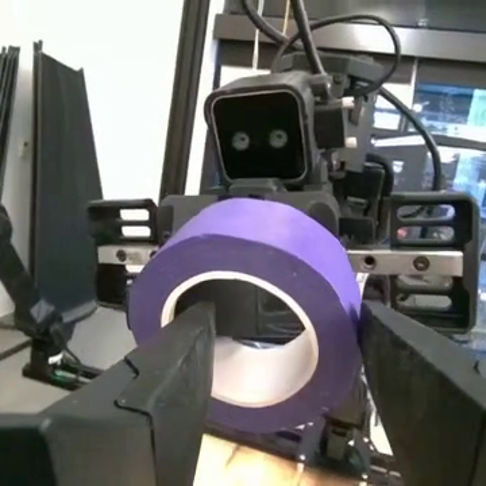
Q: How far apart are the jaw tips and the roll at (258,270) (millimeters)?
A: 15 mm
